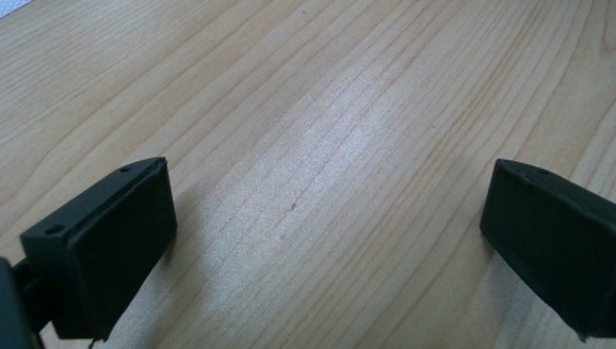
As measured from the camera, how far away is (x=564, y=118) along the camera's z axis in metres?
0.114

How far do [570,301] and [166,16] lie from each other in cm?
15.9

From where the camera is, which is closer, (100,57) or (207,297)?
(207,297)

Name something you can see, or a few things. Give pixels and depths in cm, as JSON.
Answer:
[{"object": "wooden table", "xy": [327, 109], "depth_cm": 11.3}]

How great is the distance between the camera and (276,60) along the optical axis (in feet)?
0.399

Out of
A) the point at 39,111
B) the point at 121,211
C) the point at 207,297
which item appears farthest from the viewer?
the point at 39,111

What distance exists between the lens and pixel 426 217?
0.325 feet

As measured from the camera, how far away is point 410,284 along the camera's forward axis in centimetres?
9.2

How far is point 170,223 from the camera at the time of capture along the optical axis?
8.7 cm

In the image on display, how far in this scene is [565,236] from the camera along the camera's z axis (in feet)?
0.206

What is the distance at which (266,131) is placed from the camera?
0.110 meters

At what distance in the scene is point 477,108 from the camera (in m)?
0.115

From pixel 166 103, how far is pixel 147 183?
51mm

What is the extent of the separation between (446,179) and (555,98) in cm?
5.7

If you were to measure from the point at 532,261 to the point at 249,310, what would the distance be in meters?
0.072

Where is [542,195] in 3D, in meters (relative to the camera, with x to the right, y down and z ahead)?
(0.051, 0.005, 0.068)

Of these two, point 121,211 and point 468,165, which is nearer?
point 121,211

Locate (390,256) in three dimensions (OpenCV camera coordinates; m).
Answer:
(0.025, 0.025, 0.094)
